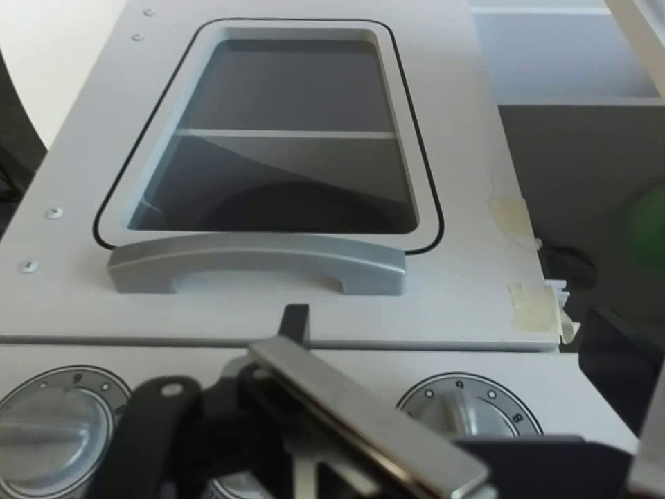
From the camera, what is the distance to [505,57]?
405 millimetres

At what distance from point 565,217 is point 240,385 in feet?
1.182

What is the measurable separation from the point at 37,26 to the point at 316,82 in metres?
0.306

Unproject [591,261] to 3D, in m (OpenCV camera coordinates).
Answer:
(0.227, 0.011, 0.437)

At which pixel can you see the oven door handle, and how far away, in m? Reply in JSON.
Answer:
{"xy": [258, 260], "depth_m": 0.205}

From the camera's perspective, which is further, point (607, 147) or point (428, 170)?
point (607, 147)

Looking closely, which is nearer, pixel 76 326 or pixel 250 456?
pixel 250 456

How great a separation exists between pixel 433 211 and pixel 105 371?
16.2cm

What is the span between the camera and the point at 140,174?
272mm

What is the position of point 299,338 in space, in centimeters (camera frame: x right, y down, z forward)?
(-0.9, 2.3, 13.4)

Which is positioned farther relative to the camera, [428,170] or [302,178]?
[302,178]

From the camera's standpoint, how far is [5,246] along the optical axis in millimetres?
243

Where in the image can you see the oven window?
(279, 139)

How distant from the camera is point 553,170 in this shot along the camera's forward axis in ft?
1.195

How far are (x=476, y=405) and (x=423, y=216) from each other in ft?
0.321

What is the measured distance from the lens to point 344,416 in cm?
9.0

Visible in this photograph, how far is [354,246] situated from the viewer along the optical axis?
21.0cm

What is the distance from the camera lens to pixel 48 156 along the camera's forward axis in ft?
0.923

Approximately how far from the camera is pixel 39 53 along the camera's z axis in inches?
19.71
